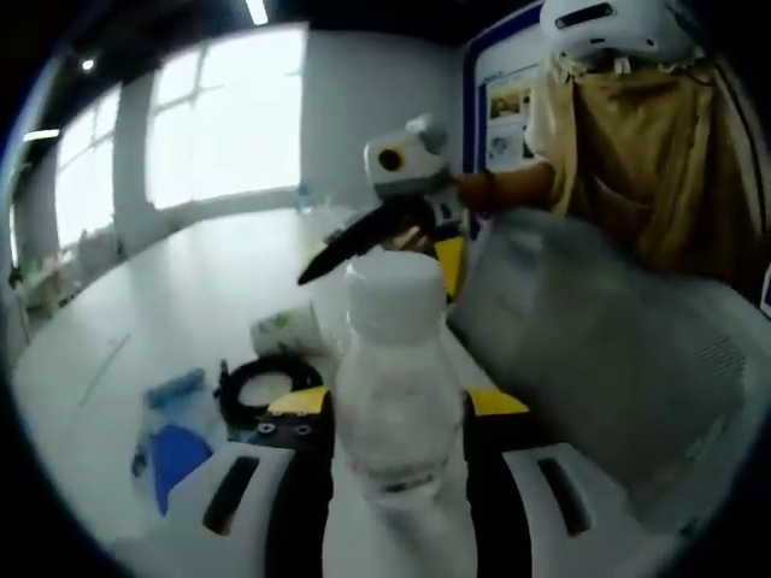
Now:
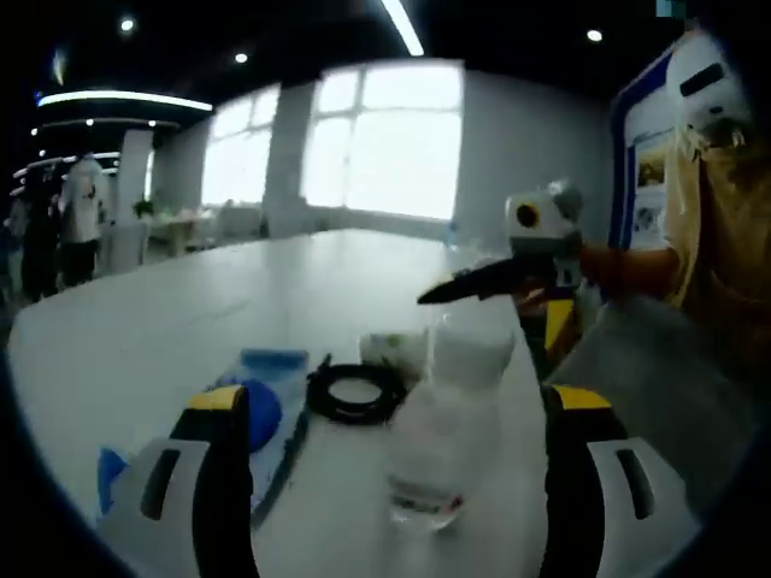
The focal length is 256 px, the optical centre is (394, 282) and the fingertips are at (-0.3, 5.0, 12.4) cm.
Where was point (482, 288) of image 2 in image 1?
[360, 245]
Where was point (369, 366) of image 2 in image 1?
[267, 358]
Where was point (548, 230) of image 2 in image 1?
[416, 169]
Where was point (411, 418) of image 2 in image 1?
[356, 394]
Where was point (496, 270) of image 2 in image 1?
[368, 223]
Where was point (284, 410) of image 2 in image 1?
[209, 440]
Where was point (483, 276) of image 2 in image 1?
[356, 233]
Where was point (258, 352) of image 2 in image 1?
[160, 389]
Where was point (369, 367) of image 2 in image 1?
[268, 359]
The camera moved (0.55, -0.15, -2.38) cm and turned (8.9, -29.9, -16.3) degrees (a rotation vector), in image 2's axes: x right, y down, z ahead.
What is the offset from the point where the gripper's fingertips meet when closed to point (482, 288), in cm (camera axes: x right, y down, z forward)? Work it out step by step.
In image 1: (360, 245)
Lens distortion: too large to triangulate
Depth ≈ 26.9 cm
Right of the camera ≈ 9.6 cm
Down from the camera ≈ 0.7 cm
Offset = (right, down, depth) - fingertips = (9.6, 0.7, 26.9) - (-0.3, 5.0, 12.4) = (9.9, -4.3, 14.5) cm
Between the fingers? no
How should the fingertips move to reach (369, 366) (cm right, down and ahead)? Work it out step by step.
In image 1: (267, 358)
Lens distortion: too large to triangulate
Depth ≈ 31.9 cm
Right of the camera ≈ -3.4 cm
Down from the camera ≈ 11.0 cm
Offset = (right, down, depth) - fingertips = (-3.4, 11.0, 31.9) - (-0.3, 5.0, 12.4) = (-3.1, 6.0, 19.5) cm
Between the fingers? no
